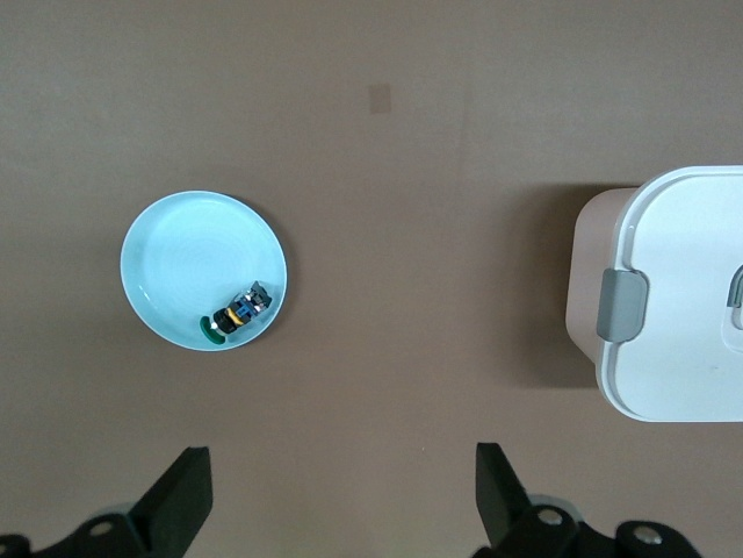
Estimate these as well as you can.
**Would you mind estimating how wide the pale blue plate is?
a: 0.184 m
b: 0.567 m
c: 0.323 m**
a: 0.184 m

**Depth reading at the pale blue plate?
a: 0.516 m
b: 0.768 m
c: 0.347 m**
a: 0.516 m

